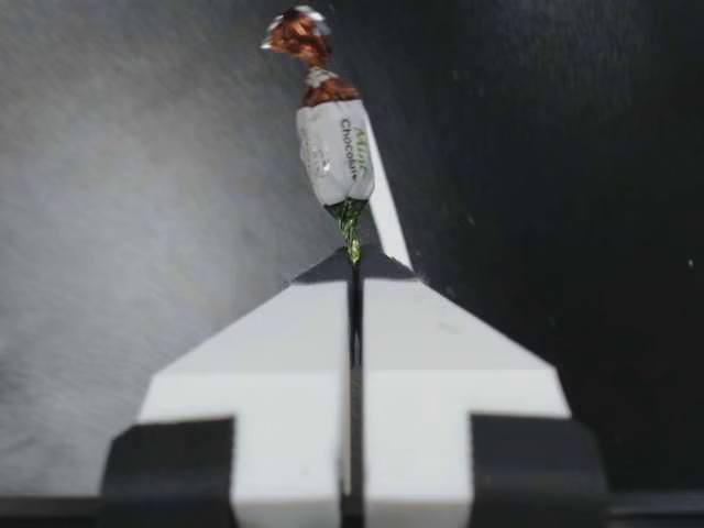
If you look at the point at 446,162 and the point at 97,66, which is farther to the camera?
the point at 97,66

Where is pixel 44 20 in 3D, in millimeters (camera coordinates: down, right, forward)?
(-120, -144, 330)

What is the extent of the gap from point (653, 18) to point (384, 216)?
13.3 centimetres

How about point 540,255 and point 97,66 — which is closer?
point 540,255

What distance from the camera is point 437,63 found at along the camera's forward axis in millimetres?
295

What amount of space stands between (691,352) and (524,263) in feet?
0.244

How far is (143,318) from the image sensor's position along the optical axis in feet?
1.078

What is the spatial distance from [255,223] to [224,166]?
0.030 metres

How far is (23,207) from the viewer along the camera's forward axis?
0.338 m

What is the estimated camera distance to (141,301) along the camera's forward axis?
12.93 inches

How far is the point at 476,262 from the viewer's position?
29.5cm

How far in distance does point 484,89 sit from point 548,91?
0.084 ft

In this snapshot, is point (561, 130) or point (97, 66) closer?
point (561, 130)

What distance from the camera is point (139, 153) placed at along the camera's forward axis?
1.065 feet

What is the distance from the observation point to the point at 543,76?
0.286m

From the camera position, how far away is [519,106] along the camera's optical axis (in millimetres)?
289

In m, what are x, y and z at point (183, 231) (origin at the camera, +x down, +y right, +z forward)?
(-0.020, -0.076, 0.322)

